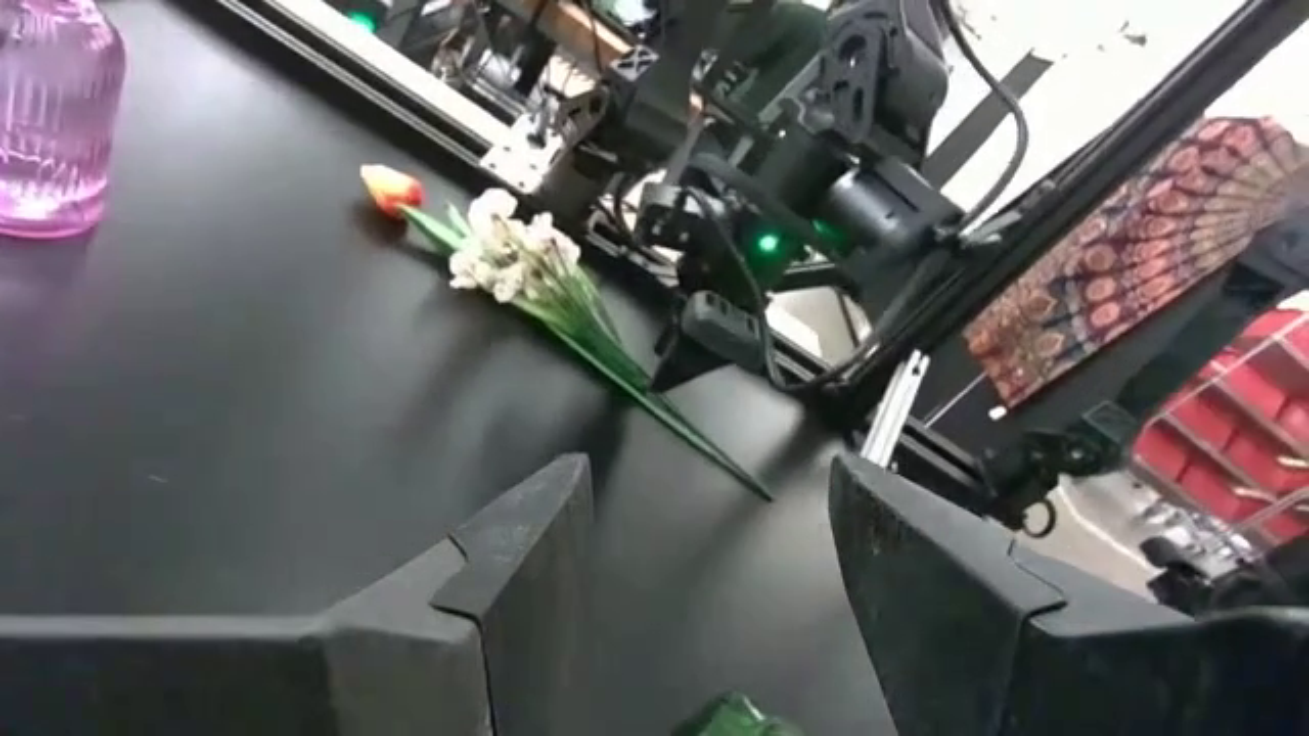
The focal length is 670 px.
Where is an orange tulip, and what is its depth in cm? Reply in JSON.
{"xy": [393, 187], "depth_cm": 47.0}
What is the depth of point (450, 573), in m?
0.066
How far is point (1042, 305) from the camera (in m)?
2.723
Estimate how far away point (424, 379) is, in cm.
38.8
